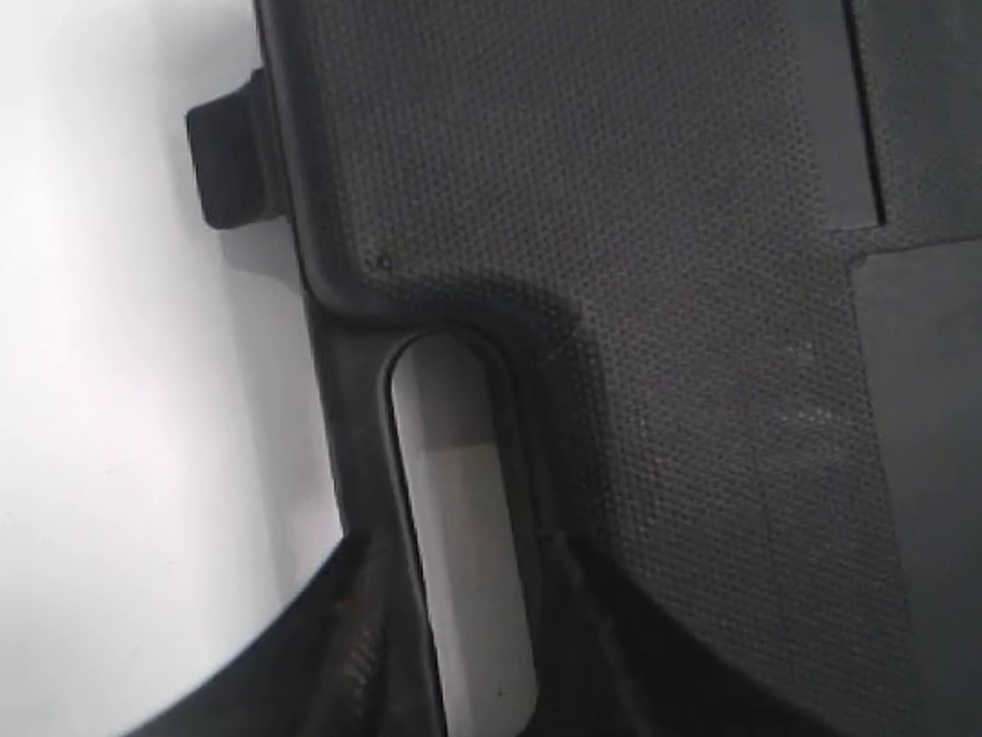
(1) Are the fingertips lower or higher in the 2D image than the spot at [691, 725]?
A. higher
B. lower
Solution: A. higher
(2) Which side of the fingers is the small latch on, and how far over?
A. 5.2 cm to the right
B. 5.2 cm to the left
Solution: B. 5.2 cm to the left
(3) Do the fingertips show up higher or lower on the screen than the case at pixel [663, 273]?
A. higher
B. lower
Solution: B. lower
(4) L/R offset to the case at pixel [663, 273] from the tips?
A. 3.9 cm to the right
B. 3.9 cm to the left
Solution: A. 3.9 cm to the right
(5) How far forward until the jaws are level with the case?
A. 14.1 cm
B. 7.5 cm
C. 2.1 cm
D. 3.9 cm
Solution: B. 7.5 cm
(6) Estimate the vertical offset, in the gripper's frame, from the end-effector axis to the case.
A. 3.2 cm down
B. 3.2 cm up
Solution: B. 3.2 cm up
